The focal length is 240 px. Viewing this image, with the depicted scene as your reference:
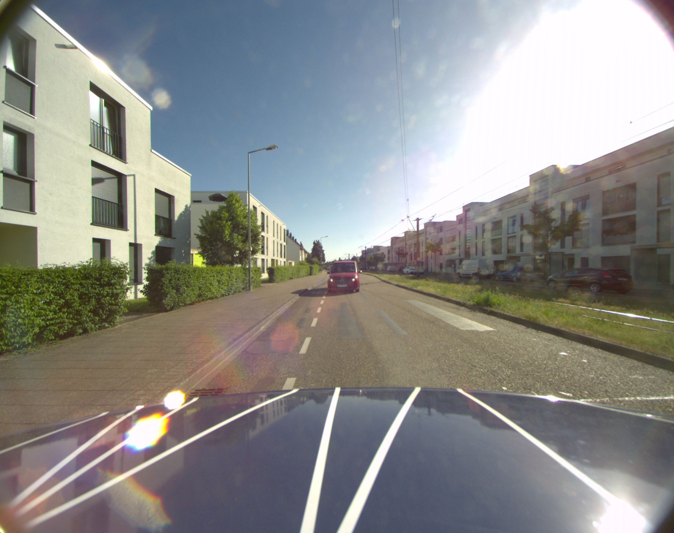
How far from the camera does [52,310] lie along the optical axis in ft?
14.5

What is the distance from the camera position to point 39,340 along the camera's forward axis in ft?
14.1

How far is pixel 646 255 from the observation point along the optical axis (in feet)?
57.5

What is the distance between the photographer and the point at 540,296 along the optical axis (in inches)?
466

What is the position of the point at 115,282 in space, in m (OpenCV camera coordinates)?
(-5.16, 0.31, 5.49)

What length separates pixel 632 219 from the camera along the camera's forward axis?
21193mm

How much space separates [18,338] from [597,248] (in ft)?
118

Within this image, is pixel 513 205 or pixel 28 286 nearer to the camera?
pixel 28 286

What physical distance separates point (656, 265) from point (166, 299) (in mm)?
32627

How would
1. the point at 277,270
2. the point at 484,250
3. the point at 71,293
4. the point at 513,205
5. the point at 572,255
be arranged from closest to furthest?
the point at 71,293
the point at 277,270
the point at 572,255
the point at 513,205
the point at 484,250

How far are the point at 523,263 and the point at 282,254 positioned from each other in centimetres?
3360

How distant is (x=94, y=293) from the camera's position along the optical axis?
16.9 feet

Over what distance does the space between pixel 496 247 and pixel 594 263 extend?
1504 centimetres

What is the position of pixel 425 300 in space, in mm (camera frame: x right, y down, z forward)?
(3937, 1400, 10688)

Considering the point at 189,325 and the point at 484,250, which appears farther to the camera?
the point at 484,250

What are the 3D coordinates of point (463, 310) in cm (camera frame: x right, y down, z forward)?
(431, 143, 813)

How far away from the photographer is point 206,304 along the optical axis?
9.83 m

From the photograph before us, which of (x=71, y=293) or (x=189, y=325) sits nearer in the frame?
(x=71, y=293)

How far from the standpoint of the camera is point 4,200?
6400mm

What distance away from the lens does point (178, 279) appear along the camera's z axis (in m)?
7.97

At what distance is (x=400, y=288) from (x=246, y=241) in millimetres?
10879

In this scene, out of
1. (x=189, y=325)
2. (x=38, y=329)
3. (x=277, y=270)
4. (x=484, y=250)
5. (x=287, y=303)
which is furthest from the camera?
(x=484, y=250)

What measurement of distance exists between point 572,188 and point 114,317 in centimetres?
3725
